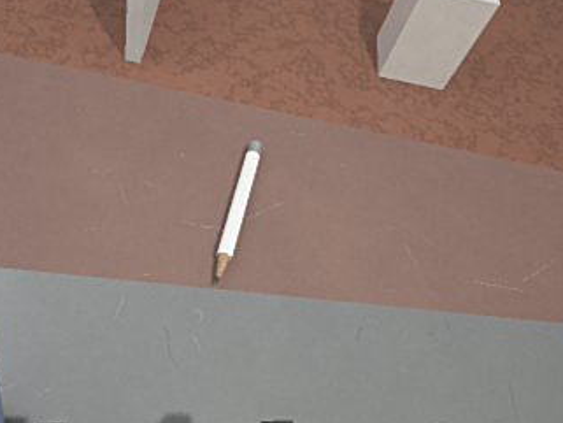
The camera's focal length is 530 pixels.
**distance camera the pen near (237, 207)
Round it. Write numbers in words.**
Twenty-nine centimetres

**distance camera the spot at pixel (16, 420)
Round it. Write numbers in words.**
Twenty centimetres

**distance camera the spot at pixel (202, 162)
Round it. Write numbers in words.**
Thirty-one centimetres

